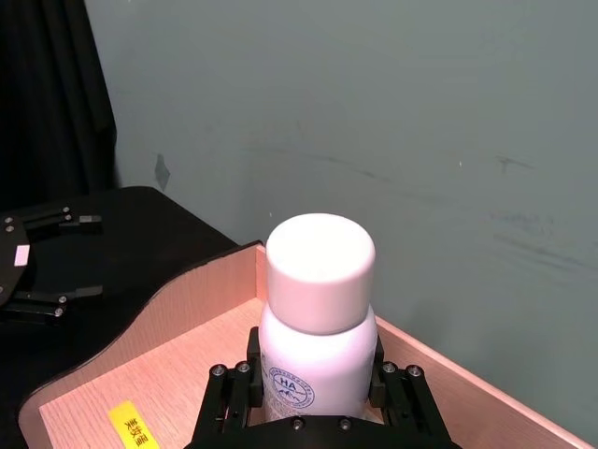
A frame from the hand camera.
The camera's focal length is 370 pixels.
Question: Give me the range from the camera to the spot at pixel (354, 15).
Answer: It's about 328 millimeters away.

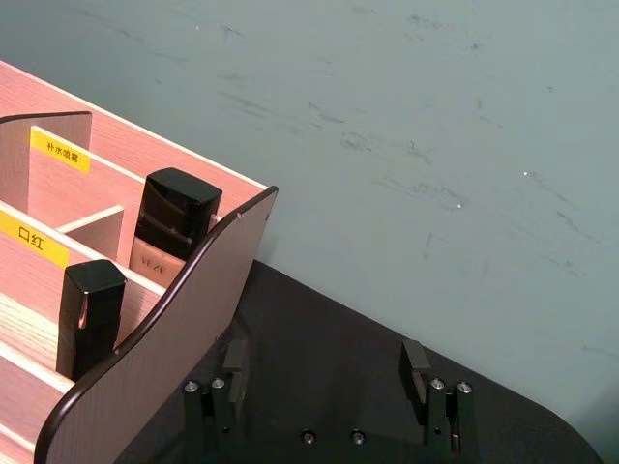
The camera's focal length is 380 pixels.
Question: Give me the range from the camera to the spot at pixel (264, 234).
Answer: It's about 442 millimeters away.

